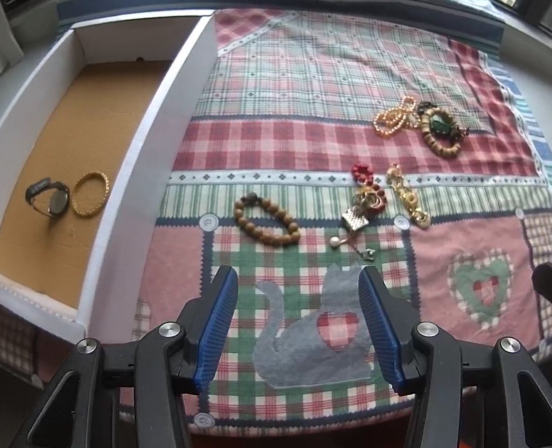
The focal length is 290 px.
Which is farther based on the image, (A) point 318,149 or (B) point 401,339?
(A) point 318,149

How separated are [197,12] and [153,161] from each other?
0.888ft

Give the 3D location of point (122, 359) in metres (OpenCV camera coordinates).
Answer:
(-0.045, 0.040, 0.071)

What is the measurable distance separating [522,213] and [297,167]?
1.308ft

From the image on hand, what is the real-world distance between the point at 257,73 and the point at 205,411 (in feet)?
1.620

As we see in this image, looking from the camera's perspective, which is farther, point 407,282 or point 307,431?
point 407,282

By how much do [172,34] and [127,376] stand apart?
508mm

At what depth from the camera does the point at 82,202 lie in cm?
34.3

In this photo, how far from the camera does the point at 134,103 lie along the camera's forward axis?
1.349ft

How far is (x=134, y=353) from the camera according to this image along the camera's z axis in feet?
0.235

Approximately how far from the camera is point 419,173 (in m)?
0.384

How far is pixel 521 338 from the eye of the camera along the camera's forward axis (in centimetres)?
29.2

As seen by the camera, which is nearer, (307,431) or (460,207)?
(307,431)

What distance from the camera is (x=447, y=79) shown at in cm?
47.6

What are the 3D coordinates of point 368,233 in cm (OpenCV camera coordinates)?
(11.3, 1.2, 34.7)

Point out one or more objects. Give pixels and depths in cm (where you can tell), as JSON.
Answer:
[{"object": "box", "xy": [137, 149], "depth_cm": 26.8}, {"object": "wooden bead bracelet", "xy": [268, 219]}]

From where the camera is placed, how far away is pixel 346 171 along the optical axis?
381mm

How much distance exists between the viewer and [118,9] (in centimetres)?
48.7
